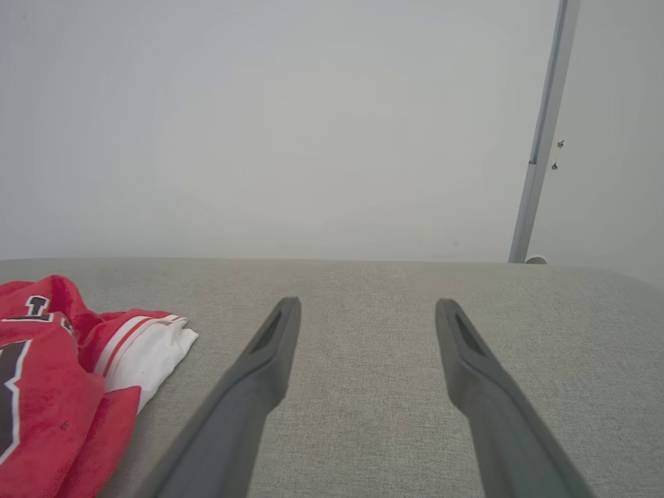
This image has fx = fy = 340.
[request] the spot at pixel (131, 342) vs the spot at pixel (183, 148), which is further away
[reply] the spot at pixel (183, 148)
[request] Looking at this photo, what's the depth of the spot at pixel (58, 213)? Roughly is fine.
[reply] 66 centimetres
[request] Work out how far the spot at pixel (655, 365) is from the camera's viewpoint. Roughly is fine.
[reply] 26 centimetres
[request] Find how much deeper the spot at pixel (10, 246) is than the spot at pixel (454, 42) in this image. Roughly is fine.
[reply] 25 centimetres
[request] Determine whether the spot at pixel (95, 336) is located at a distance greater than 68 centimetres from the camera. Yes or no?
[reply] no
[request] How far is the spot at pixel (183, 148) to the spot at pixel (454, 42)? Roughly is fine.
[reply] 44 centimetres
